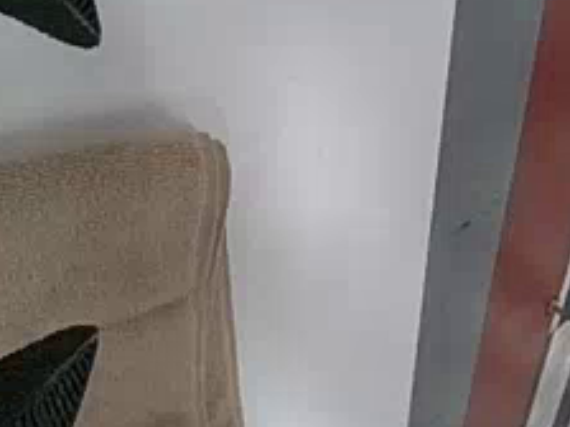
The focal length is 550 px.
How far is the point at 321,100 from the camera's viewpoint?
36.3cm

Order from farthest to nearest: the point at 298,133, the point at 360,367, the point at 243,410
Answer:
the point at 360,367, the point at 243,410, the point at 298,133

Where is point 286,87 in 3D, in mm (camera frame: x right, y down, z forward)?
(1, -79, 341)

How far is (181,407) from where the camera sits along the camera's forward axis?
0.396 metres

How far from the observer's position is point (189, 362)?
1.256ft

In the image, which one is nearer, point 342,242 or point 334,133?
point 334,133

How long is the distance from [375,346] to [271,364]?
13.6 centimetres

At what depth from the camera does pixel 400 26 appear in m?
0.377

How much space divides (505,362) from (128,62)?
3.324 m

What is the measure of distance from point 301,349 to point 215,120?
0.761ft

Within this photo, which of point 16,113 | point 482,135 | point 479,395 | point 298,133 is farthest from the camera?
point 479,395

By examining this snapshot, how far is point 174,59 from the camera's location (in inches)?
11.38

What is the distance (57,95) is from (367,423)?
0.484 m

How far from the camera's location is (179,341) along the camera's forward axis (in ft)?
1.212

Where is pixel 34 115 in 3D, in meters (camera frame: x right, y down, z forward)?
(-0.116, -0.046, 0.260)

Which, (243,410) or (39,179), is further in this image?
(243,410)

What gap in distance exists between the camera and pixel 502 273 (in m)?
2.646

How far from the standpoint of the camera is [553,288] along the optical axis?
10.423 feet

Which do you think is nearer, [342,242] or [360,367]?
[342,242]

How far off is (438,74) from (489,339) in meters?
2.746

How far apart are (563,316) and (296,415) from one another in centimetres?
328.9

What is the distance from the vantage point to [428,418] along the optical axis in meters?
2.808

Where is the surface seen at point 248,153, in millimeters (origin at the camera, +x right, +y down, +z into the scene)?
(-22, -38, 345)
